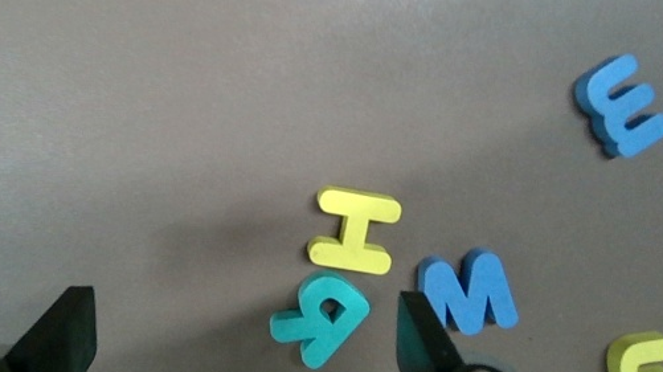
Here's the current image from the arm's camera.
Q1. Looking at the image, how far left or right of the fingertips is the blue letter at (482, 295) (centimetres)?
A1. 9.0 centimetres to the right

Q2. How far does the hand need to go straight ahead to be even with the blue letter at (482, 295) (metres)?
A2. 0.035 metres

